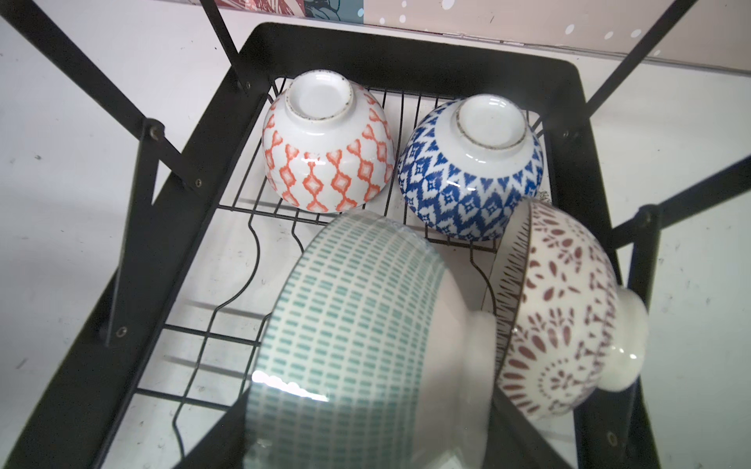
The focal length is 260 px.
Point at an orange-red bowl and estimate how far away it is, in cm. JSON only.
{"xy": [325, 162], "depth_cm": 18.7}
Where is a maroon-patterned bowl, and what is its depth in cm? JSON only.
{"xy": [560, 324], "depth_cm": 9.7}
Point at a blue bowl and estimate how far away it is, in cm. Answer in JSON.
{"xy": [471, 174], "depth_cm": 17.6}
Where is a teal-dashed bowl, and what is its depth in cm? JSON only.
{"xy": [349, 309], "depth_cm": 7.3}
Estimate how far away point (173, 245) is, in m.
0.18
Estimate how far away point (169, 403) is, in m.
0.18
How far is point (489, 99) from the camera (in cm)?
18.3
